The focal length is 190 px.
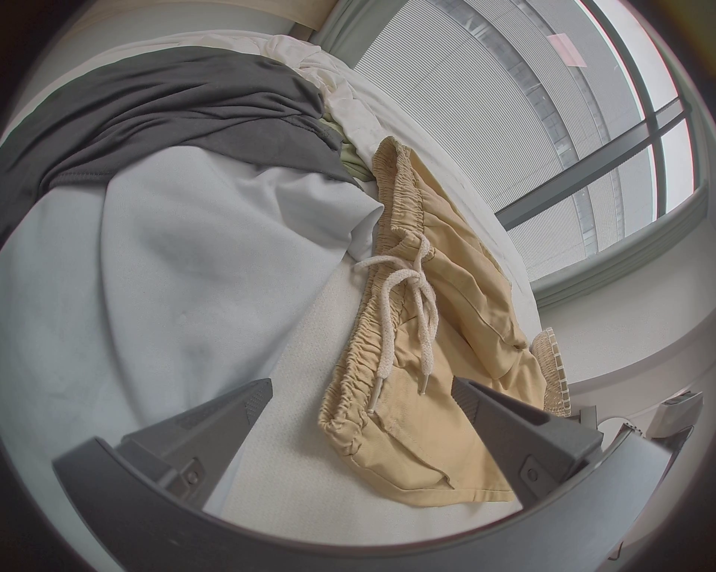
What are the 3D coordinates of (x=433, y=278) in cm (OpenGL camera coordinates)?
(6.3, 0.6, -15.5)

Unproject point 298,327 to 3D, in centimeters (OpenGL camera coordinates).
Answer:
(-3.4, -2.4, -10.8)

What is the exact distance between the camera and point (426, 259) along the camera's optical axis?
0.14 m

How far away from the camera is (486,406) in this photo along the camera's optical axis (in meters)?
0.06

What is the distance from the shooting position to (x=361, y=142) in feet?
0.64

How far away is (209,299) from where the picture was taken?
70 millimetres

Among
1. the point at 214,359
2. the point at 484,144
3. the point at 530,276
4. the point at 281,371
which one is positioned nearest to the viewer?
the point at 214,359

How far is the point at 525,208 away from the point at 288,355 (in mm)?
1568

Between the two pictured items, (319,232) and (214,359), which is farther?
(319,232)

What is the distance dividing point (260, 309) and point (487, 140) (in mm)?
1380

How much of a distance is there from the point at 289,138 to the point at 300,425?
180 millimetres

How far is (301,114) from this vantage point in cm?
12.8

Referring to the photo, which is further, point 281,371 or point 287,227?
point 287,227

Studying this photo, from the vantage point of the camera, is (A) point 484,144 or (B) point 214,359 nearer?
(B) point 214,359

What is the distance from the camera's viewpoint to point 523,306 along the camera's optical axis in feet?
1.81

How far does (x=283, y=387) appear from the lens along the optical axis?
0.296 ft

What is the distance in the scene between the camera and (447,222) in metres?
0.17

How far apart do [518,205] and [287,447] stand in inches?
63.94

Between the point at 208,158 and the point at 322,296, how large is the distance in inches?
4.13

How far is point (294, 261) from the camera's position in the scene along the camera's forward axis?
10.3 cm

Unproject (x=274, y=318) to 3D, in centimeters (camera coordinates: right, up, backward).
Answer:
(-4.2, -1.6, -9.0)

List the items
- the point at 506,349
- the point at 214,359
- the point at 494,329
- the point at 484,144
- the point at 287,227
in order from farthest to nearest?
the point at 484,144 → the point at 506,349 → the point at 494,329 → the point at 287,227 → the point at 214,359

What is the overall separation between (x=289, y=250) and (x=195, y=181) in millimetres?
60
